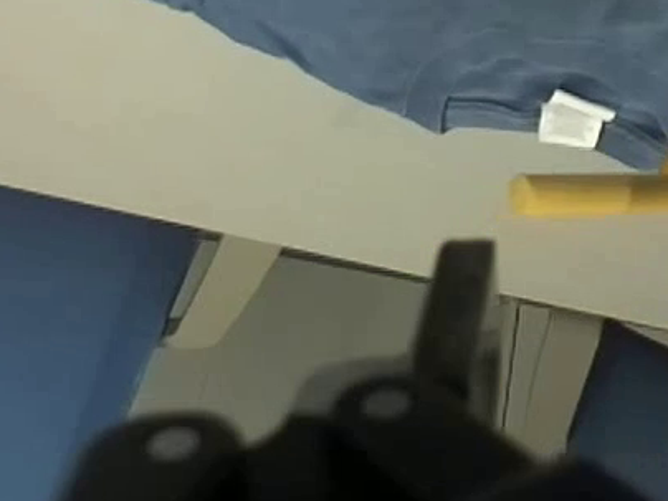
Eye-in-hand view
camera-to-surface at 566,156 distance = 66.8 cm.
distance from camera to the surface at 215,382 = 177.9 cm.
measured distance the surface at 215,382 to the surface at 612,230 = 112.8 cm.
